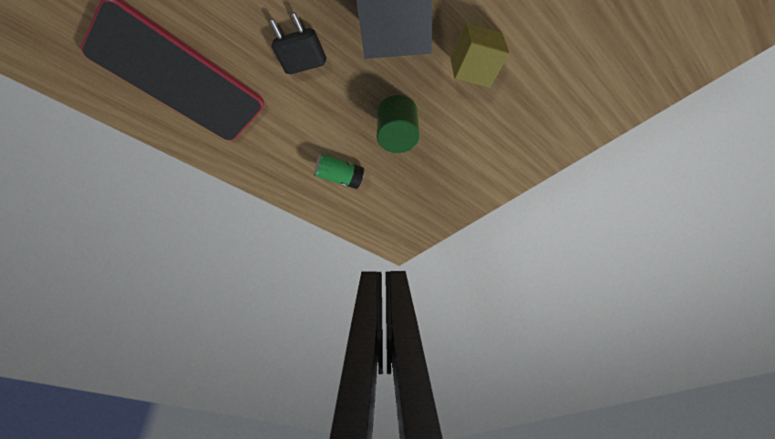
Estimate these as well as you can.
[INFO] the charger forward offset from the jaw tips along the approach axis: 27.1 cm
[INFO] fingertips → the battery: 33.0 cm
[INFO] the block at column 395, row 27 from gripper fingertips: 23.0 cm
